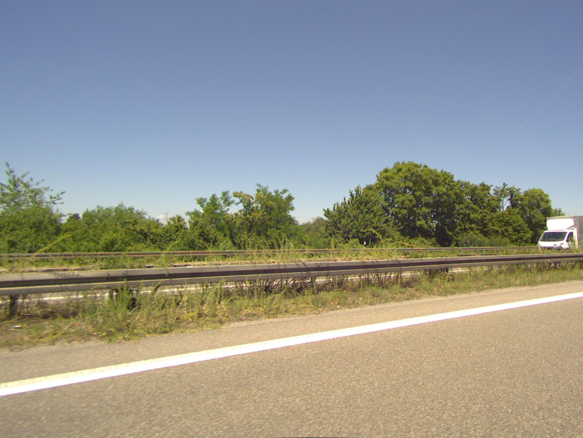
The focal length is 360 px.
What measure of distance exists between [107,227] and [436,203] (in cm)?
3541

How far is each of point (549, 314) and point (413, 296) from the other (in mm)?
2541

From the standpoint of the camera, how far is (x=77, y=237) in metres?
25.4

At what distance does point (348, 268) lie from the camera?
8241 mm

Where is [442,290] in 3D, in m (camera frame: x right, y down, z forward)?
(3.66, 1.66, 8.46)

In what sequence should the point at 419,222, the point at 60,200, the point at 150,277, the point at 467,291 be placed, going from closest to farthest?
the point at 150,277
the point at 467,291
the point at 60,200
the point at 419,222

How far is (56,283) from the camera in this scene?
228 inches

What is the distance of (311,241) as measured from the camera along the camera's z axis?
32.4 m

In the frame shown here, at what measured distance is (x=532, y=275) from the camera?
10720 millimetres

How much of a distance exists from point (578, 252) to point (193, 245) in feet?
76.4

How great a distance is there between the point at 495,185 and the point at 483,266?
5181cm

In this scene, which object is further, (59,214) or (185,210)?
(185,210)

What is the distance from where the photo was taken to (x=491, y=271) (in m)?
10.8

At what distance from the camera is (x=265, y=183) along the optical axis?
38.2 meters

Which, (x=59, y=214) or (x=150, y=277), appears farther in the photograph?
(x=59, y=214)

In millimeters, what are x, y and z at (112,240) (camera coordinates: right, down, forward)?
(-12009, 1387, 25152)

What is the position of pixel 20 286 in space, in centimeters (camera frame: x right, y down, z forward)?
(-398, 96, 559)

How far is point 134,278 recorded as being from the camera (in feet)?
20.4

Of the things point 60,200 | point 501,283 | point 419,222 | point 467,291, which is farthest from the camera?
point 419,222

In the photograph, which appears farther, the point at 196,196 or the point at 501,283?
the point at 196,196

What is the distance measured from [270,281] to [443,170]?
145 feet

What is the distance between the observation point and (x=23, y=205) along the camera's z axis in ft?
86.0

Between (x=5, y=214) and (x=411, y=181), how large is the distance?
3676cm
